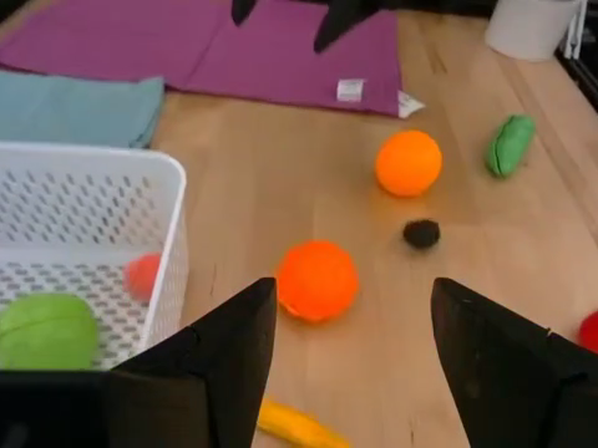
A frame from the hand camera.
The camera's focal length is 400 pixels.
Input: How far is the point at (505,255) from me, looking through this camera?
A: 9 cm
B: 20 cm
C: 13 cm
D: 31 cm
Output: D
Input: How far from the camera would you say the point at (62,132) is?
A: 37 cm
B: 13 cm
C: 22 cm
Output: A
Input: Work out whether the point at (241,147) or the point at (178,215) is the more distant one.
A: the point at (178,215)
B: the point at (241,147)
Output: B
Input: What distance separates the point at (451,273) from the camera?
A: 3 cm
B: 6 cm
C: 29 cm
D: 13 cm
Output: C
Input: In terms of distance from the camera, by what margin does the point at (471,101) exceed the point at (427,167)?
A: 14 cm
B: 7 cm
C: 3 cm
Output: A
